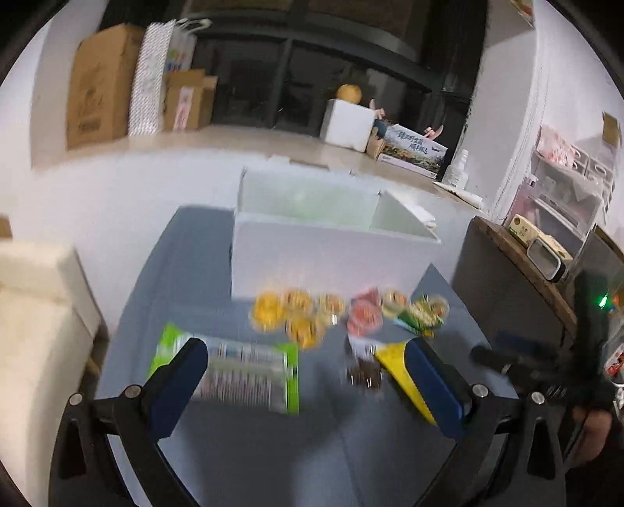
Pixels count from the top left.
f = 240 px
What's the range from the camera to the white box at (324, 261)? about 28.6 cm
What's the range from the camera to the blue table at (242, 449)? about 16.0 cm
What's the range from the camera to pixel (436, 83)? about 74.7 cm
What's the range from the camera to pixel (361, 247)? about 28.2 cm
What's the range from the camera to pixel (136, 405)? about 5.5 cm
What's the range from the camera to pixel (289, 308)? about 27.1 cm
